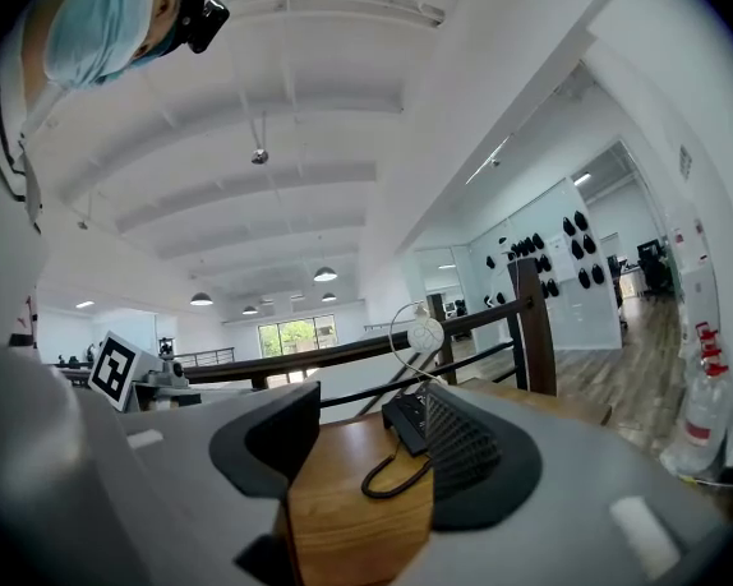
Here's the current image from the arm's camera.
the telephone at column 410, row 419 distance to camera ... 0.526 m.
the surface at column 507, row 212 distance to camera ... 3.049 m.
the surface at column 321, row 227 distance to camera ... 4.921 m.
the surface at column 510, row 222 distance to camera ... 3.105 m.
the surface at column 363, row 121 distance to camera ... 2.417 m.
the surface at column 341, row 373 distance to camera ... 2.274 m.
